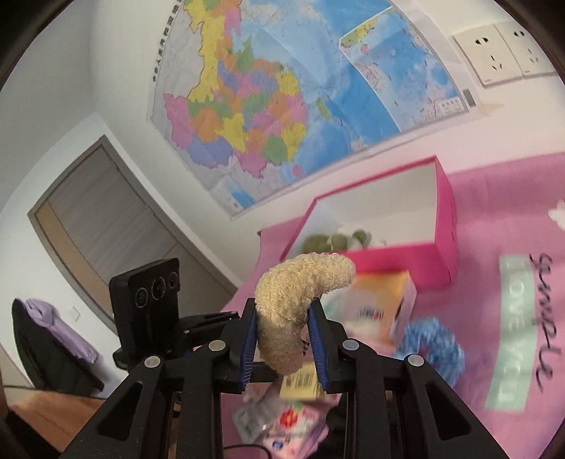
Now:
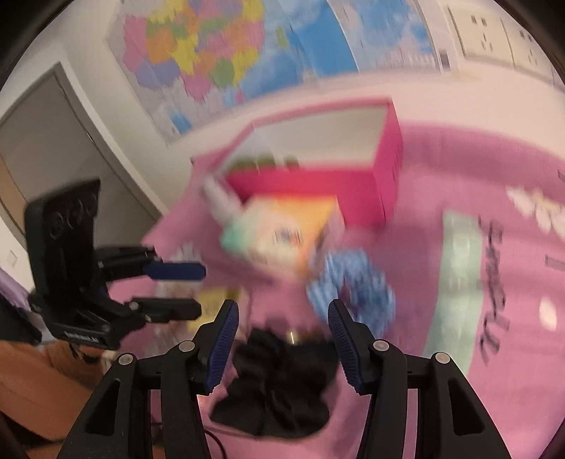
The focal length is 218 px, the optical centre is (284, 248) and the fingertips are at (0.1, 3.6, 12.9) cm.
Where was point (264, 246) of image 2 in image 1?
[350, 325]
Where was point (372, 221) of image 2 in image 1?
[439, 284]
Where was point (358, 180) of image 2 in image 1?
[424, 251]
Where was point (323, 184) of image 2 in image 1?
[395, 259]
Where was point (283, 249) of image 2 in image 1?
[367, 326]
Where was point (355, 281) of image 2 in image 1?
[430, 342]
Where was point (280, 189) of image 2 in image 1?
[357, 268]
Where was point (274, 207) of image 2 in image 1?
[355, 287]
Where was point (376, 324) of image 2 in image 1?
[450, 378]
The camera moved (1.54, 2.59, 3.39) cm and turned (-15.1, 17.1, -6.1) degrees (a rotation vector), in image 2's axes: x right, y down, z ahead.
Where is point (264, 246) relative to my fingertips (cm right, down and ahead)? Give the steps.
In image 1: (350, 325)
Lens distortion: too large to triangulate
Estimated depth: about 22.2 cm
Right of the camera = (x - centre x) * depth / focal length = (264 - 284) * 22.2 / 218 = -2.0 cm
Down from the camera = (y - centre y) * depth / focal length = (246 - 248) * 22.2 / 218 = -0.2 cm
From the fingertips = (right, down, depth) - fingertips = (-2.0, -0.2, 22.2) - (0.1, 3.6, 12.9) = (-2.1, -3.8, 9.3) cm
Between the fingers? no
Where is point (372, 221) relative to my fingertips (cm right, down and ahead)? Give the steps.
In image 1: (439, 284)
Lens distortion: too large to triangulate
Estimated depth: about 23.5 cm
Right of the camera: about 10.1 cm
Down from the camera: about -3.1 cm
From the fingertips = (right, down, depth) - fingertips = (10.1, -3.1, 23.5) - (0.1, 3.6, 12.9) = (10.0, -6.7, 10.6) cm
Between the fingers? no
